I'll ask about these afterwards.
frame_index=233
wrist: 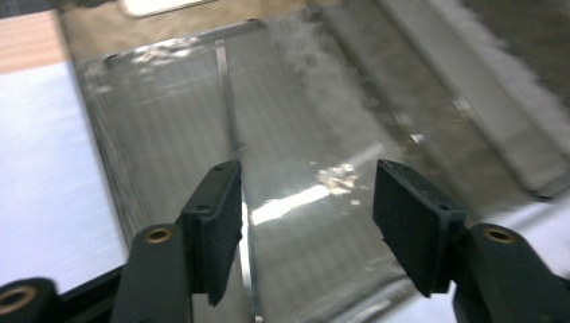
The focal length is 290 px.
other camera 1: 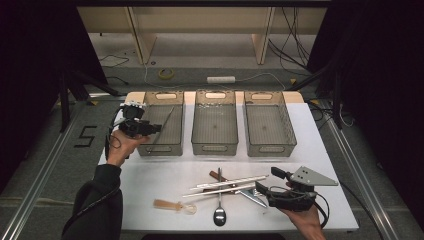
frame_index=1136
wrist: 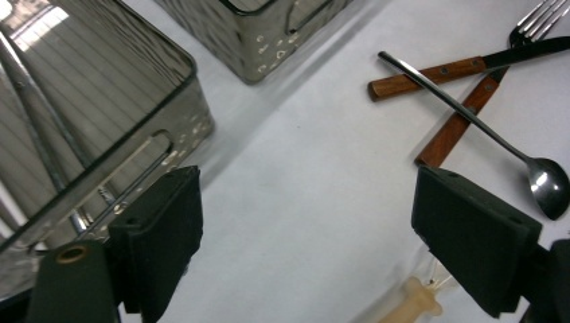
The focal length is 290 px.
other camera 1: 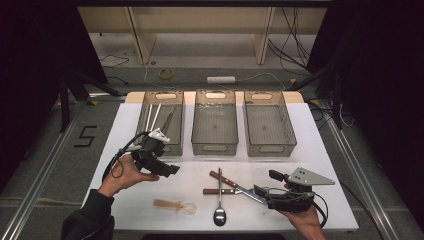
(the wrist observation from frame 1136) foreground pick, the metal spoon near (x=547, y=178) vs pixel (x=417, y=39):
The metal spoon near (x=547, y=178).
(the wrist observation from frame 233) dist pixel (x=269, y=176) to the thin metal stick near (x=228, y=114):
0.063 m.
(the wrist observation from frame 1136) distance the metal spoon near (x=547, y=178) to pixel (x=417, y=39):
0.145 m.
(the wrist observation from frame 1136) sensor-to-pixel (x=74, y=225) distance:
0.148 m.
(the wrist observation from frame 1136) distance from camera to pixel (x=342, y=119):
0.225 m.
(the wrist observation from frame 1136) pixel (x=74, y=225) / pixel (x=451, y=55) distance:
0.294 m.
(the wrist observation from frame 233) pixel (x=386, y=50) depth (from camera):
0.293 m.
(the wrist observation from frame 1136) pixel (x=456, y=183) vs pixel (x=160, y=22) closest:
Pixel (x=456, y=183).
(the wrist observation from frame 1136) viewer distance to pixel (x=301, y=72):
0.233 m.
